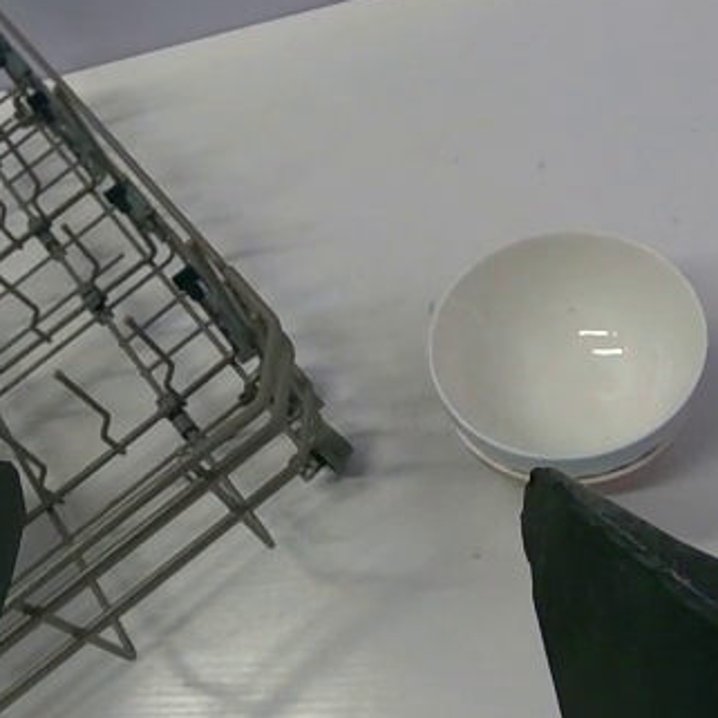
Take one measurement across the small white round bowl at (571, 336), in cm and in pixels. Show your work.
Actual span ~ 11.7 cm
Opposite edges: (430, 356), (705, 356)
Span in pixels = 705 - 430 = 275 px
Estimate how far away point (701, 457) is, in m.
0.43
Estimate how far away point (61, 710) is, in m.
0.47
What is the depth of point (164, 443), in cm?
52.0
